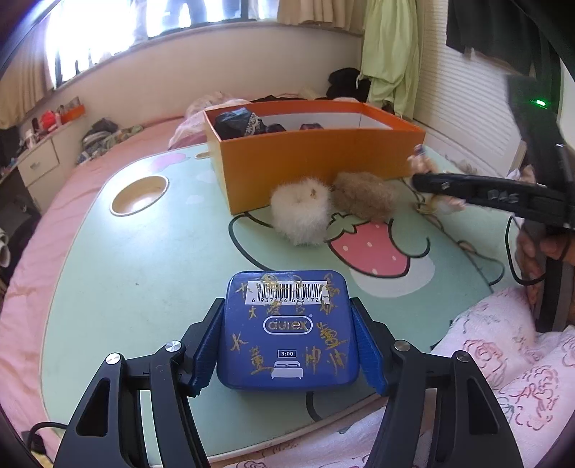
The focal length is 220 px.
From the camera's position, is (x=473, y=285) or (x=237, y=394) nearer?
(x=237, y=394)

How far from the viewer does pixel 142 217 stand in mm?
182

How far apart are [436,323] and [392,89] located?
1067mm

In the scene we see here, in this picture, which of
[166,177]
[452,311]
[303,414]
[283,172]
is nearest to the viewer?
[303,414]

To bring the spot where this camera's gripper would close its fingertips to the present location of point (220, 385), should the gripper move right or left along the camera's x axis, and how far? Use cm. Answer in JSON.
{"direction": "left", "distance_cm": 3.5}

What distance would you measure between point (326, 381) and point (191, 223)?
0.519ft

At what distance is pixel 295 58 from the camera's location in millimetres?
943

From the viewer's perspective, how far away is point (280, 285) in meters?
0.104

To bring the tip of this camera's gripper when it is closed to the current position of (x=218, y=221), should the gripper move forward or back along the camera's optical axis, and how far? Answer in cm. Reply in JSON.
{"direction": "forward", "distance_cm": 4.9}

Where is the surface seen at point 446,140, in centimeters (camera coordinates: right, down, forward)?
(70.0, -46.0, 72.1)

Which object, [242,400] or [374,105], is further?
[374,105]

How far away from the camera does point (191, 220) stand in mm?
180

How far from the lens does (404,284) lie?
140mm

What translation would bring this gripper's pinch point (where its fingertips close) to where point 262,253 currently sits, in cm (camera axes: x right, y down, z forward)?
(-1.8, -2.8, 2.7)

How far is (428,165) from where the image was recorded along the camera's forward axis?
0.523 ft

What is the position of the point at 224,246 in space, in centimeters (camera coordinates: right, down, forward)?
(-4.8, 0.2, 16.1)

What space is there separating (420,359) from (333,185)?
16.4 cm

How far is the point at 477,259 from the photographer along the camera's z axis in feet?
0.515

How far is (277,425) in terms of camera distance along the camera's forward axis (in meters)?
0.081

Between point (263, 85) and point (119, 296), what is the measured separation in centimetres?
132.8

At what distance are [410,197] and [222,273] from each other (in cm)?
20.8

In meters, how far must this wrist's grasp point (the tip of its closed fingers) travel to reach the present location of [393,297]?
0.070

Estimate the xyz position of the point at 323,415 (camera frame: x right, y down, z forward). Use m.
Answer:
(0.017, 0.084, 0.085)

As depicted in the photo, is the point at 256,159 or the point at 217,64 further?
the point at 217,64

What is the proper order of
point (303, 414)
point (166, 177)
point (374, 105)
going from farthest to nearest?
point (374, 105)
point (166, 177)
point (303, 414)

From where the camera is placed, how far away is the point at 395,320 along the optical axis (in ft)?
0.401

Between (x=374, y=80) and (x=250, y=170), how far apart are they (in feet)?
3.516
